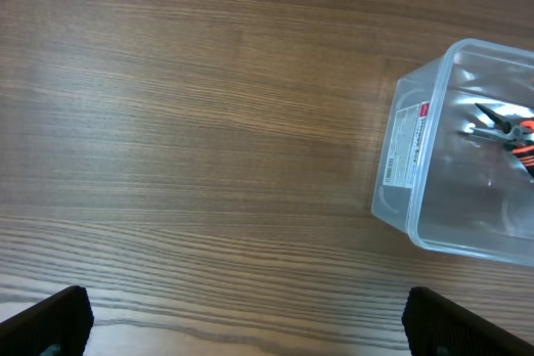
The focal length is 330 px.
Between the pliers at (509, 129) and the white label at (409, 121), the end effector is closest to the white label.
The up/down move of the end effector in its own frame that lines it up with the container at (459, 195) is 0.114m down.
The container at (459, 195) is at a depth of 0.398m.
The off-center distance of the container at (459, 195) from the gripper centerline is 0.253m to the right.
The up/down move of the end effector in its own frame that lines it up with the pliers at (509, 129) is 0.040m down.
